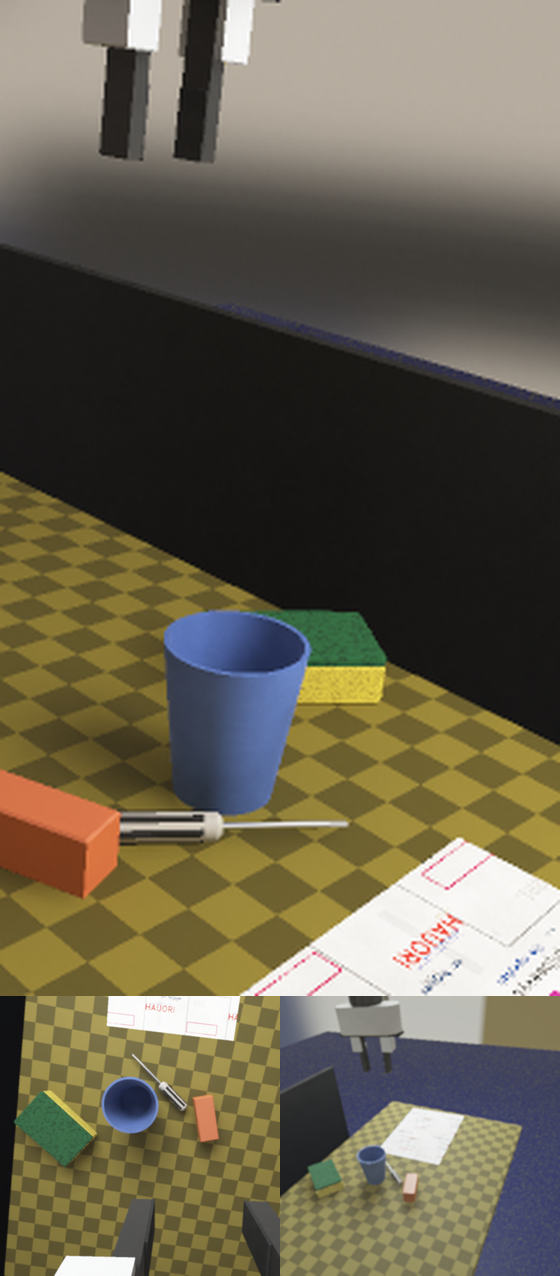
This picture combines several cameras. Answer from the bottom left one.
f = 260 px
How much further along its pointing direction must the tool tip go to reach the level of the cup at pixel <130, 1104>?
(A) 33.0 centimetres (B) 51.0 centimetres
Answer:
A
State the distance between the gripper fingertips and the block at pixel <205, 1118>.
(A) 30.7 centimetres (B) 58.4 centimetres
Answer:
A
Is the sponge at pixel <55, 1127> within a radius of 20 centimetres around the gripper fingertips?
(A) No (B) Yes
Answer:
A
Within 5 centimetres, is the end effector aimed at the cup at pixel <130, 1104>?
(A) Yes (B) No
Answer:
B
Distance, please: fingertips to the screwdriver at pixel <167, 1090>.
(A) 32.3 centimetres (B) 22.8 centimetres
Answer:
A
